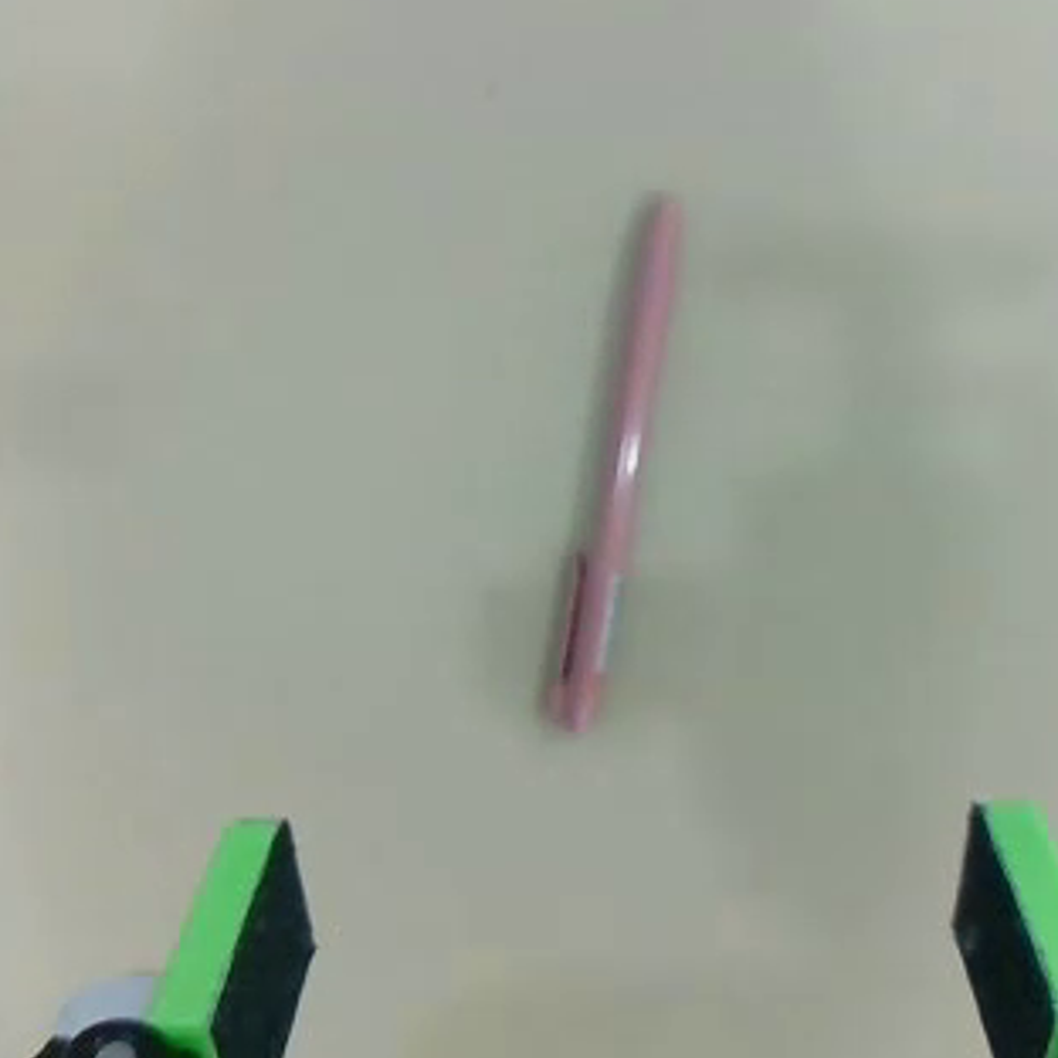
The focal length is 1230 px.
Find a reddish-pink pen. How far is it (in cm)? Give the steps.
Location: (625, 473)
Edges: (565, 728), (677, 207)
Span in the image = sqrt((677 - 565)^2 + (728 - 207)^2) = 533 px
Physical span: about 13.7 cm
Depth = focal length * physical span / span in the image = 1230 * 13.7 / 533 = 31.6 cm
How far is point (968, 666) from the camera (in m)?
0.328
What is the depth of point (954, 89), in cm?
31.0
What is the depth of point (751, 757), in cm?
32.8
